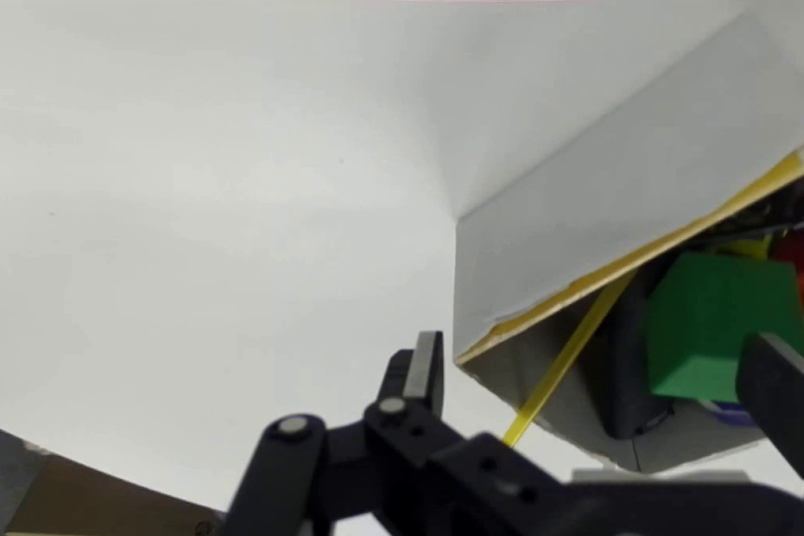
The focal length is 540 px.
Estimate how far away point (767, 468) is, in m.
0.559
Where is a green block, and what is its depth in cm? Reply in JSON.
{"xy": [723, 298], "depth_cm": 22.0}
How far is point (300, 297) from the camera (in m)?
0.364
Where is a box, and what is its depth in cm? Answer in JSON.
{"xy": [727, 129], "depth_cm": 20.0}
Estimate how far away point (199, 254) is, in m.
0.334
